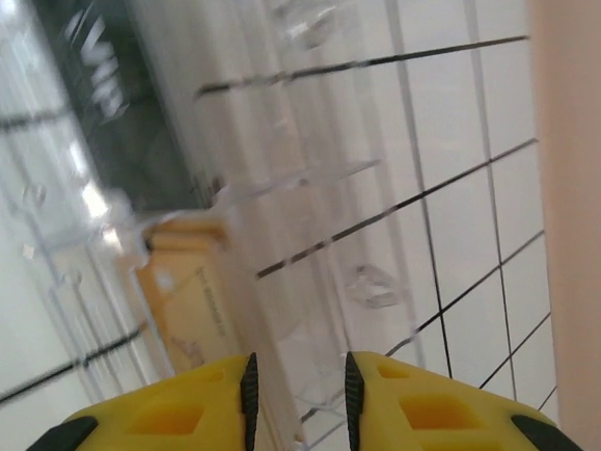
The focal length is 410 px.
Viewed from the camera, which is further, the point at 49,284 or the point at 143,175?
the point at 49,284

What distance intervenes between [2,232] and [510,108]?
0.400m

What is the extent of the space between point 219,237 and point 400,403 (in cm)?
7.4

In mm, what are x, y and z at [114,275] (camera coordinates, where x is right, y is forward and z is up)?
(-81, 176, -22)

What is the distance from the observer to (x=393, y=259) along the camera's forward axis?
0.292 m

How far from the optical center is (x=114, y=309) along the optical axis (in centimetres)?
17.7

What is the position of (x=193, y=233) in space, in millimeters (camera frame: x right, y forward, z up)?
(-32, 124, -2)

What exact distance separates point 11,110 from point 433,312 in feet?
0.981

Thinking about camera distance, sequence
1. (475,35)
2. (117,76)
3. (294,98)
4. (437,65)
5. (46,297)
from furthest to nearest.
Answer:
(475,35), (437,65), (294,98), (46,297), (117,76)

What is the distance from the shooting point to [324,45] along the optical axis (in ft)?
0.793

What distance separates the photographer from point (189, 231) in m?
0.125

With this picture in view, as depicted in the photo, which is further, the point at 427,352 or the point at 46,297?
the point at 427,352

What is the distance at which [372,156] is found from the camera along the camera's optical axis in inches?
10.73

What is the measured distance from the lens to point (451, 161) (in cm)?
32.8

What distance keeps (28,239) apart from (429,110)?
268 millimetres

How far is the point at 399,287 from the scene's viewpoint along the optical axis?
0.299 metres

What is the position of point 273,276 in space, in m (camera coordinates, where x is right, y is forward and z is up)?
(-0.015, 0.229, -0.029)

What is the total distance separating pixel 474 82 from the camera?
1.124 ft

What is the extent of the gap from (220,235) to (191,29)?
4.76 inches

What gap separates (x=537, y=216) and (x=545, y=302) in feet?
0.334

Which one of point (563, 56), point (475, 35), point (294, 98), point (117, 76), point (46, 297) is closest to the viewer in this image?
point (117, 76)

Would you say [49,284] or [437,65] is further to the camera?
[437,65]

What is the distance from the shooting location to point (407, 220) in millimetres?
300
